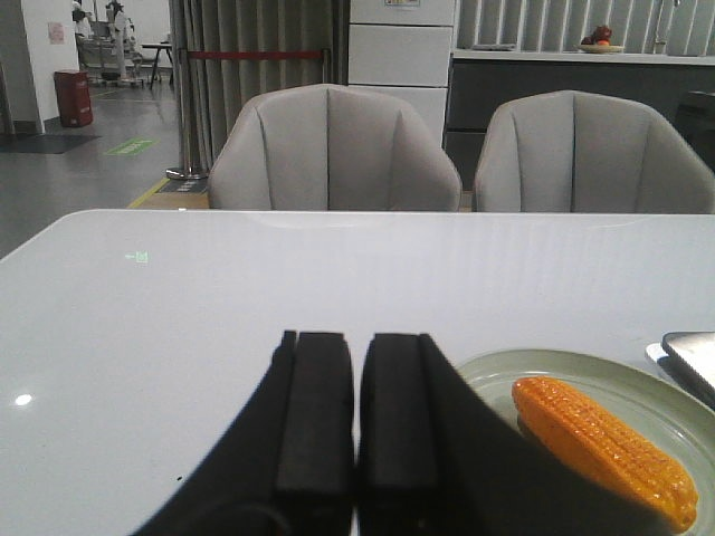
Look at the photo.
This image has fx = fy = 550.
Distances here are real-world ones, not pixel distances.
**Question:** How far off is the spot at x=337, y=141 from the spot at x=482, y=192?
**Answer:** 0.319 metres.

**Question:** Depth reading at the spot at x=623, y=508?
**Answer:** 0.063 metres.

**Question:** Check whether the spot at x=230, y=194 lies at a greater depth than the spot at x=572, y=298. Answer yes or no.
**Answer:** Yes.

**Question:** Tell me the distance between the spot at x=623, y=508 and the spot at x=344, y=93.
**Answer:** 1.151 metres.

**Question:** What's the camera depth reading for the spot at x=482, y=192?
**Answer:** 1.098 metres.

